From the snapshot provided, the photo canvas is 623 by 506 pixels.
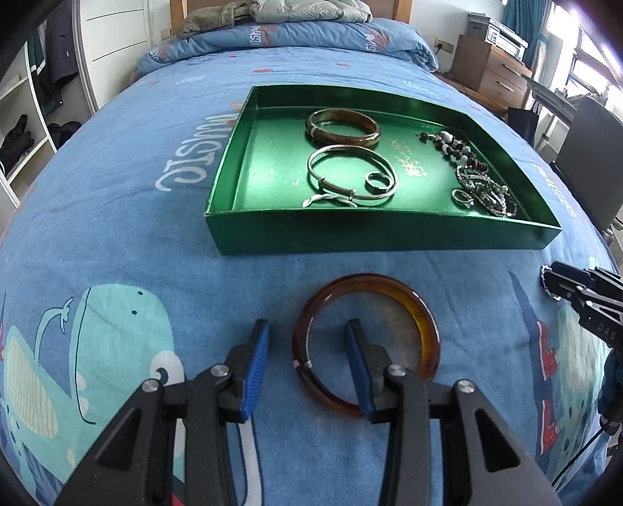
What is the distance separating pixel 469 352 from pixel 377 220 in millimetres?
95

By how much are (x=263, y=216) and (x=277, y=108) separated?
0.698ft

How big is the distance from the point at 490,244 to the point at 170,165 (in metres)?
0.28

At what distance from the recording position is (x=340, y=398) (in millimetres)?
100

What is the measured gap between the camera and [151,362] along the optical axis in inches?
4.01

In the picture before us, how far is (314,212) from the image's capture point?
11.1cm

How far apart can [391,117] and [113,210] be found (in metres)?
0.33

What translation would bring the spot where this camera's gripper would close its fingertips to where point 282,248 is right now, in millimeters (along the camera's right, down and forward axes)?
(-14, -43, 4)

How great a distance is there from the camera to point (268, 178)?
0.17 meters

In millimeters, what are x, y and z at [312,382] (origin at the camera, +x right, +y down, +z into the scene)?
(2, 54, 99)

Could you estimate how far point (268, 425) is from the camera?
94 millimetres

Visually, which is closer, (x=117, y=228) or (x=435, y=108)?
(x=117, y=228)

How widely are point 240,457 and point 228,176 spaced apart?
0.532 feet

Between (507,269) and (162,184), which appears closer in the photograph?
(507,269)

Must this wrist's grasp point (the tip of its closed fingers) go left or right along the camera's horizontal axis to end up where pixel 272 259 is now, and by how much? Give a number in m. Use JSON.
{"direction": "left", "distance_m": 0.020}

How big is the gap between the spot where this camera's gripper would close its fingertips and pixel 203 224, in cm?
9.3

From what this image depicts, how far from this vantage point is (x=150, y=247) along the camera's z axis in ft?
0.45

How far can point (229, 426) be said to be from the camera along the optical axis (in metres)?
0.09

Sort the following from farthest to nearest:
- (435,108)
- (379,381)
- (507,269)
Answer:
(435,108)
(507,269)
(379,381)

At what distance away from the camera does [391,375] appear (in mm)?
71

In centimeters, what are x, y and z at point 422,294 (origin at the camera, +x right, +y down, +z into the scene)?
(6.6, 1.9, 12.7)

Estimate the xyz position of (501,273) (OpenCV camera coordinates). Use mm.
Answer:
(145, 8, 136)

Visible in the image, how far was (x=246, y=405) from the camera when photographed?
6.6cm

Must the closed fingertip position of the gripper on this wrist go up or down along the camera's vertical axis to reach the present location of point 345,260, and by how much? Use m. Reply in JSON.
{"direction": "up", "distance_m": 0.036}

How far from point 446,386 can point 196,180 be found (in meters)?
0.20

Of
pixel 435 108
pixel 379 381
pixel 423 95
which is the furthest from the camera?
pixel 423 95

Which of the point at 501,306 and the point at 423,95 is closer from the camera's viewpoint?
the point at 501,306
